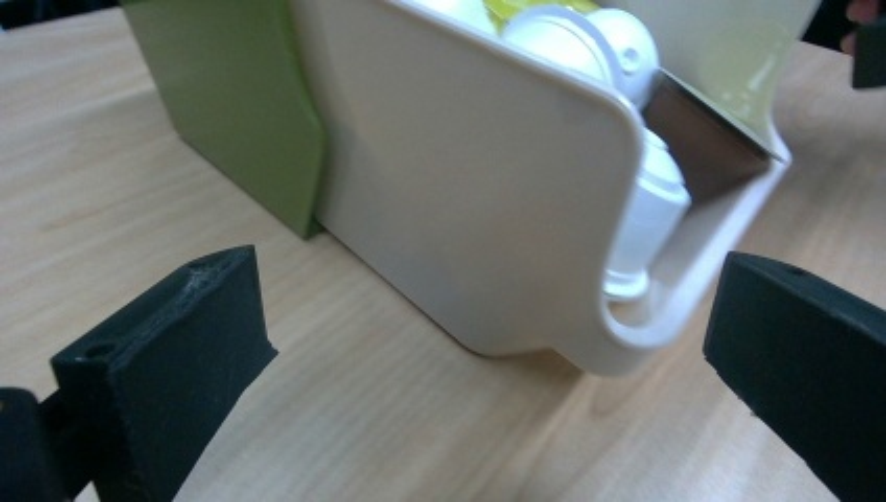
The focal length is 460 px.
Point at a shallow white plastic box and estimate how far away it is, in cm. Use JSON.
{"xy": [483, 155], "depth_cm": 10.5}
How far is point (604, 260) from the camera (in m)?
0.097
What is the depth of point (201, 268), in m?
0.077
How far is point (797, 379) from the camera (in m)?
0.064
